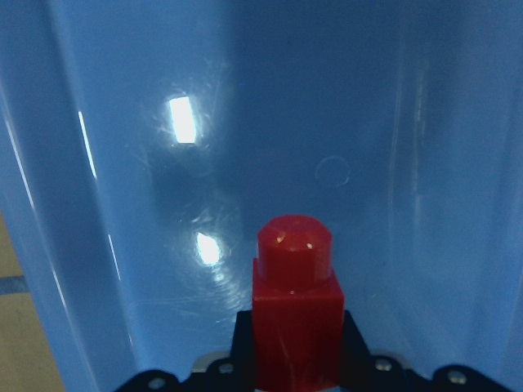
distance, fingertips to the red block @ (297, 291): 4.3 cm
